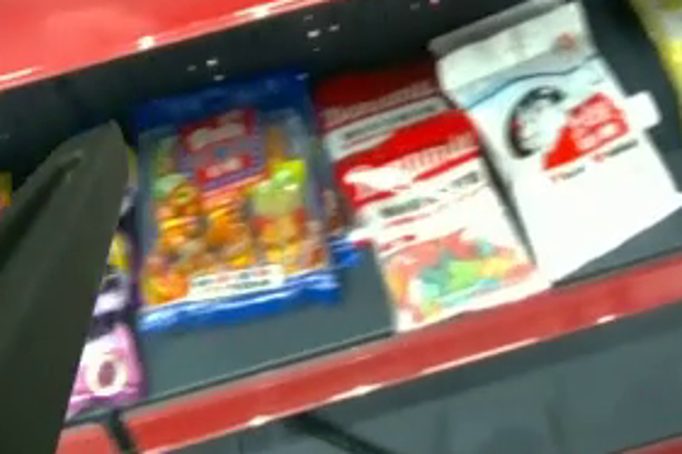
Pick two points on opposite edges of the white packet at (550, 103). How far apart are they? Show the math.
Actual span ≈ 20.9 cm
Endpoints: (510, 27), (623, 239)
Span in the image = sqrt((623 - 510)^2 + (239 - 27)^2) = 240 px
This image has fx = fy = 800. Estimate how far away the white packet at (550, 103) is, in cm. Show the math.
Depth = focal length * actual span / span in the image = 800 * 20.9 / 240 = 69.7 cm
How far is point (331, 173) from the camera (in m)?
0.704
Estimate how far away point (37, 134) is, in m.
0.761
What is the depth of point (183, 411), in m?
0.628
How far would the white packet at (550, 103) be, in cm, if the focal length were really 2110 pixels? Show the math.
Depth = focal length * actual span / span in the image = 2110 * 20.9 / 240 = 183.7 cm
